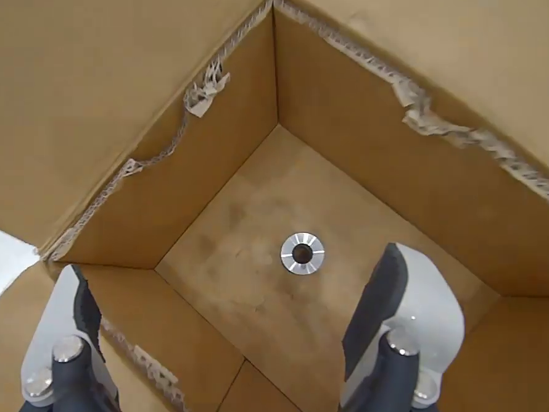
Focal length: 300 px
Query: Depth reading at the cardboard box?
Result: 16.4 centimetres.
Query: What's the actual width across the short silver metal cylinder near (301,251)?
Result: 4.6 centimetres.
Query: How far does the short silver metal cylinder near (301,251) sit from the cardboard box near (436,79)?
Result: 19.5 centimetres.
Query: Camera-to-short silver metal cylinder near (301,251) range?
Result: 31.6 centimetres.
